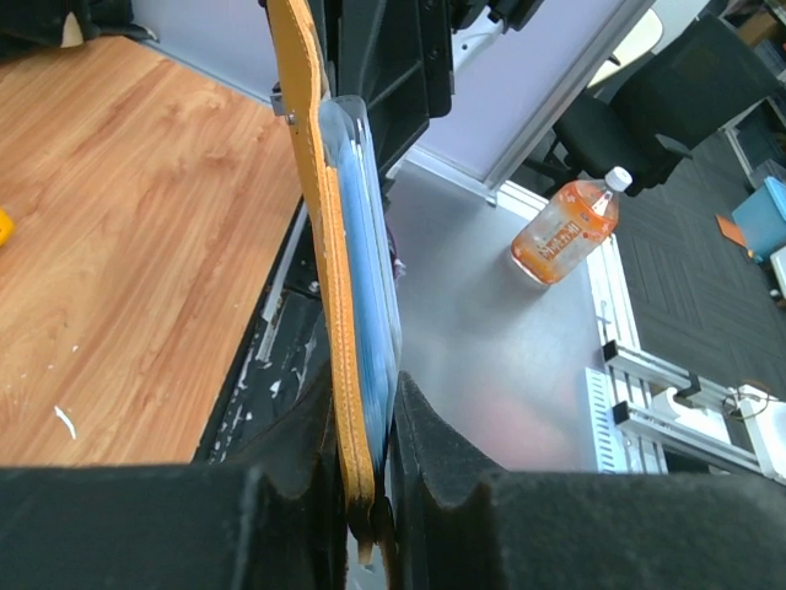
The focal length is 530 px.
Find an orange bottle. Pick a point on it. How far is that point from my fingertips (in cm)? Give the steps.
Where the fingertips would meet: at (370, 366), depth ~ 14.9 cm
Orange bottle: at (568, 230), depth ~ 76.1 cm
Ahead = object depth - fingertip depth = 76.1 - 14.9 = 61.2 cm
Right of the fingertips ~ 28.1 cm
Down from the fingertips ~ -11.9 cm
Straight-line distance = sqrt(ahead**2 + right**2 + down**2) = sqrt(61.2**2 + 28.1**2 + (-11.9)**2) = 68.4 cm
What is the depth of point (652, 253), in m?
2.894
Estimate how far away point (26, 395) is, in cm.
44.9
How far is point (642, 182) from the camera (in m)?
2.313
